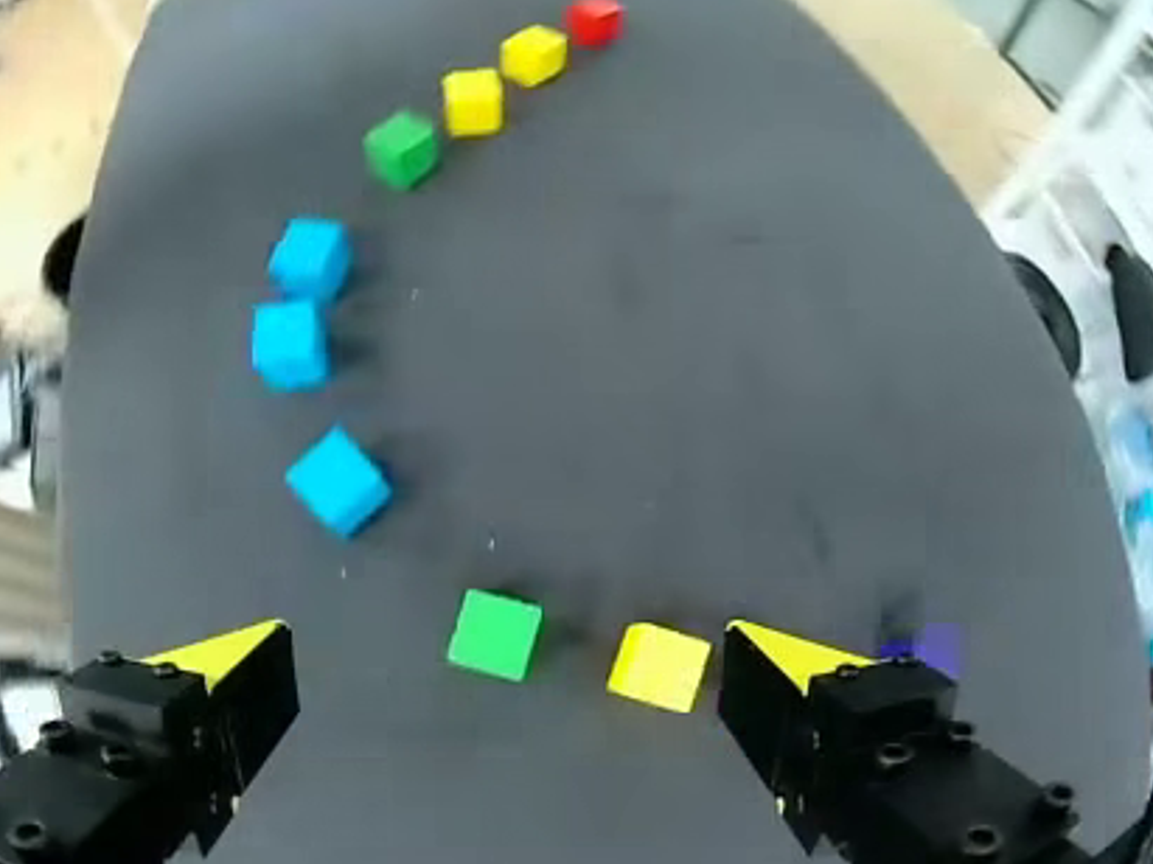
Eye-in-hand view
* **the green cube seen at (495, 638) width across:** 31 millimeters
